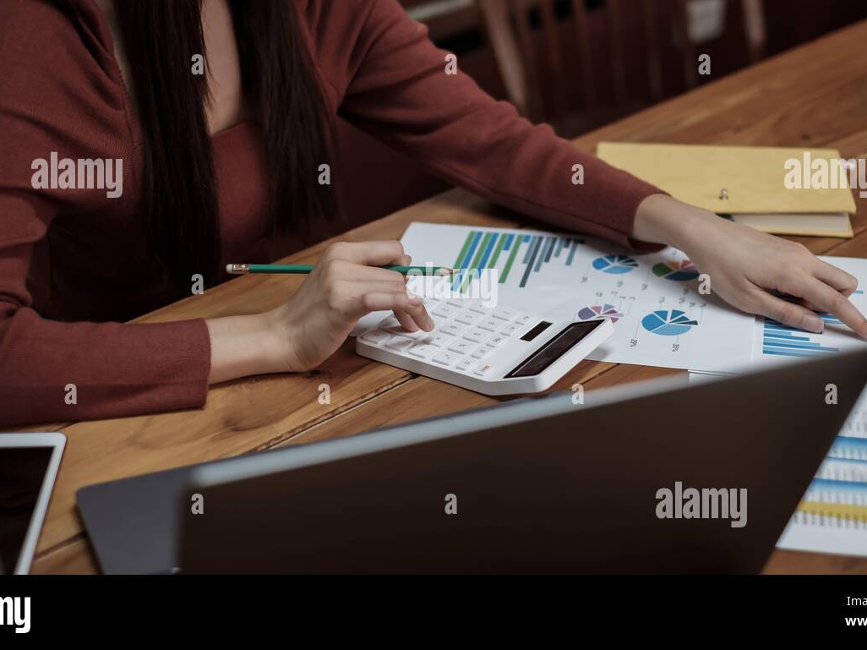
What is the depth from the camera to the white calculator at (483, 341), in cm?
96.2
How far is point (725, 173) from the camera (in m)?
1.281
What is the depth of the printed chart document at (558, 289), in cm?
108.6
